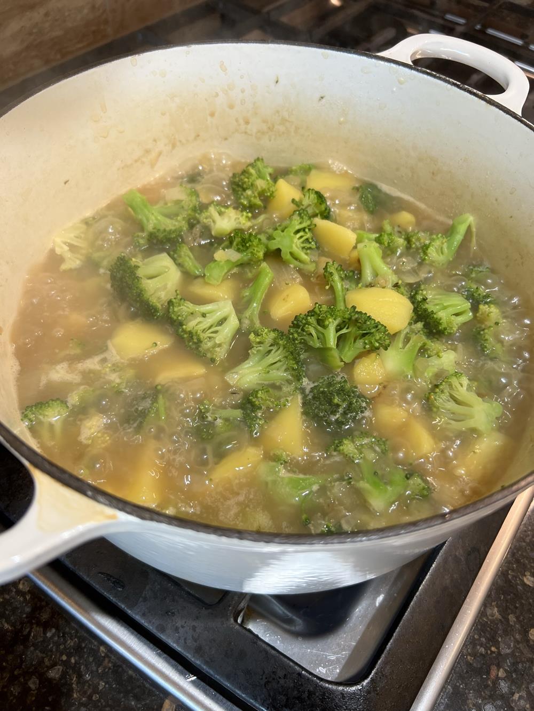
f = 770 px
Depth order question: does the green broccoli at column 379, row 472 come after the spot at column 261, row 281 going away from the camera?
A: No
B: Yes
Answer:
A
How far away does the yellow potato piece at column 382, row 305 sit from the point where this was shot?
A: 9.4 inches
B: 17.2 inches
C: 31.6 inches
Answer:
B
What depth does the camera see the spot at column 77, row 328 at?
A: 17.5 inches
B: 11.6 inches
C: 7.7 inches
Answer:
A
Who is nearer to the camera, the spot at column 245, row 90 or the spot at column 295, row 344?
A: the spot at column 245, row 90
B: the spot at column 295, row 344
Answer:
B
